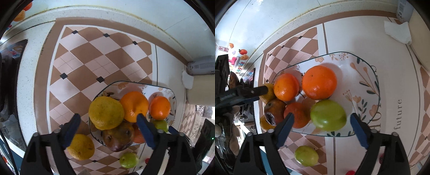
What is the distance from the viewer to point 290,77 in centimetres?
16.6

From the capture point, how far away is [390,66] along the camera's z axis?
5.01 inches

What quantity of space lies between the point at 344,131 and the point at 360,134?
6.8 cm

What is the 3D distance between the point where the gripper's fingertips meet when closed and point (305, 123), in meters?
0.046

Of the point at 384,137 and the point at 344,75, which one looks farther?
the point at 344,75

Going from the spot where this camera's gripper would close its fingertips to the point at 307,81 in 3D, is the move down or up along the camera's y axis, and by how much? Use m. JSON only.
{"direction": "up", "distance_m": 0.053}

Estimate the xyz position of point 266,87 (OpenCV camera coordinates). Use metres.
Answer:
(-0.120, -0.009, 0.149)

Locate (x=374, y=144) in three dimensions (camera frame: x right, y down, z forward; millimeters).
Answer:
(43, 45, 48)

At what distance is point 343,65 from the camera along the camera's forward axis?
0.156 metres

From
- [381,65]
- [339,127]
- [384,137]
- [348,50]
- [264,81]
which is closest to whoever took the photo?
[384,137]

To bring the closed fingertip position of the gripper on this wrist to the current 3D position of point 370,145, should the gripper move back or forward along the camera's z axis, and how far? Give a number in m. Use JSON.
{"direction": "back", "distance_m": 0.080}

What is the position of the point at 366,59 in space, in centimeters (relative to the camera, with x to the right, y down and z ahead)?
(9.6, -7.0, 15.0)

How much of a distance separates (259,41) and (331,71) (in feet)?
1.278

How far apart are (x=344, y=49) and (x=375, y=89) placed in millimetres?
115

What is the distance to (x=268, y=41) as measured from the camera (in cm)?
26.3

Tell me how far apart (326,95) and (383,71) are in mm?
131

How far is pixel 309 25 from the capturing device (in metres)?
0.218

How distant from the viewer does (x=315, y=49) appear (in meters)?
0.199

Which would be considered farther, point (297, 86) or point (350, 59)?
point (297, 86)

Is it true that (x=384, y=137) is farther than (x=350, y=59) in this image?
No

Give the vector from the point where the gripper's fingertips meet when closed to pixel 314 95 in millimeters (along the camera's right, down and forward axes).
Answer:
(-13, -31, 5)

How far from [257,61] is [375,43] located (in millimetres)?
562

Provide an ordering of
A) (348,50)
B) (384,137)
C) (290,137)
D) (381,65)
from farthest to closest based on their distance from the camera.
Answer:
(290,137) > (348,50) > (381,65) > (384,137)

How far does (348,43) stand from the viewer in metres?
0.167

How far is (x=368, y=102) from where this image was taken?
13.0cm

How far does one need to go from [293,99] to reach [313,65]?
0.321 ft

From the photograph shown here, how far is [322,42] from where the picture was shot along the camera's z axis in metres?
0.194
